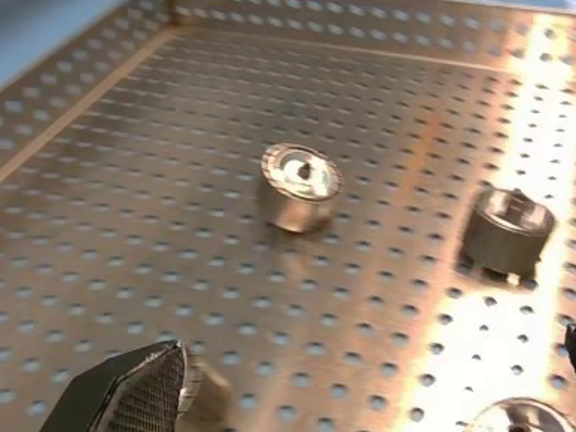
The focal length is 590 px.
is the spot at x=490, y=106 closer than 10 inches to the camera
no

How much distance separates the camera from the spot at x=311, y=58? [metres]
Around 0.397 metres.

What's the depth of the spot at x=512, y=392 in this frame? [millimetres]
Maybe 216 millimetres.

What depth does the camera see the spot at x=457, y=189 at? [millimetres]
Estimated at 302 millimetres.

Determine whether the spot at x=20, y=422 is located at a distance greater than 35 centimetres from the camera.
no

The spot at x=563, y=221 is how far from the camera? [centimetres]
It's about 28.3 centimetres away.

